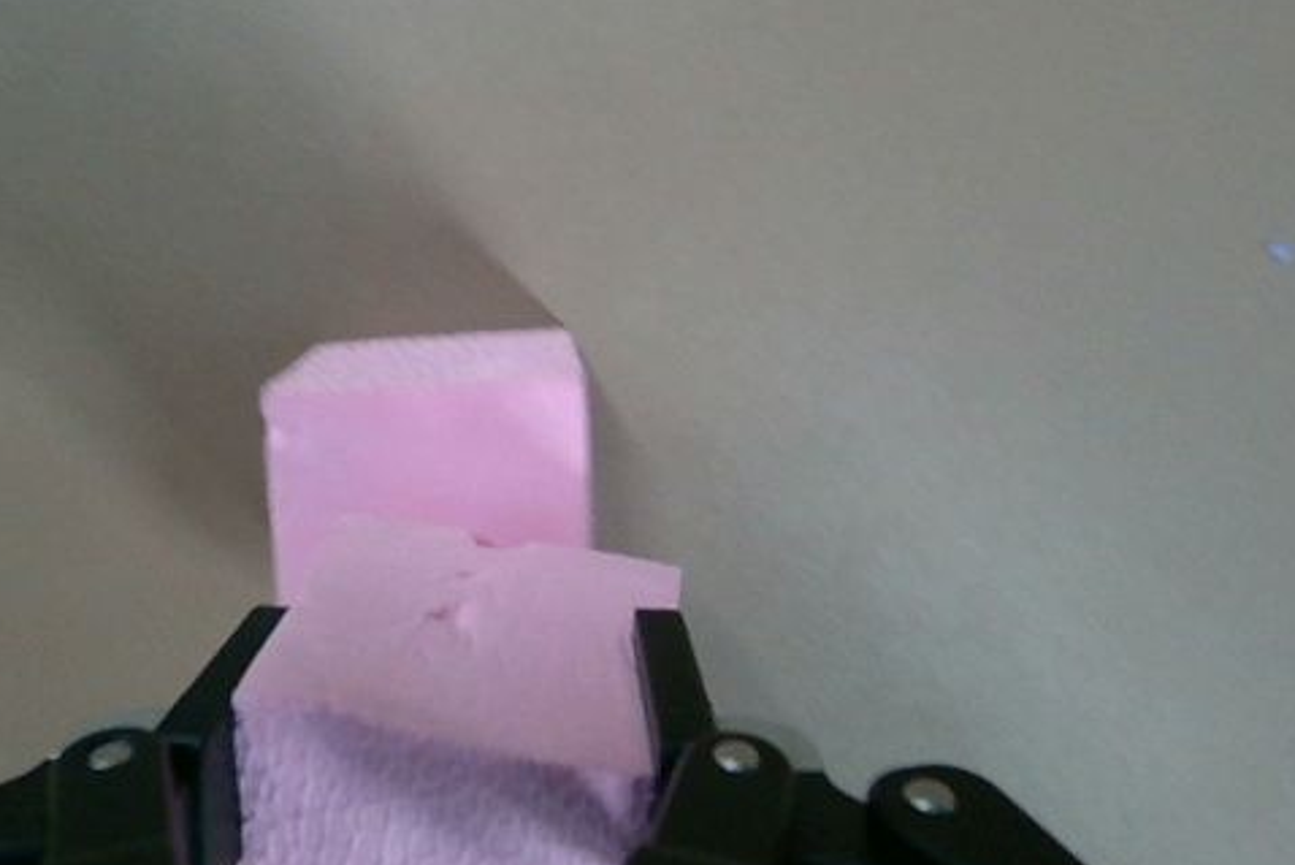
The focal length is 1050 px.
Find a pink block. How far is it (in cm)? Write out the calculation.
Pixel: (456, 429)
Opposite edges: (269, 476), (588, 451)
Apparent span = sqrt((588 - 269)**2 + (476 - 451)**2) = 320 px
Real span ~ 5.9 cm
Depth = focal length * real span / apparent span = 1050 * 5.9 / 320 = 19.4 cm
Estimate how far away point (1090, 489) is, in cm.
26.1
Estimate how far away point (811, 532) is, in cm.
26.1
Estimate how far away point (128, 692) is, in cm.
26.3
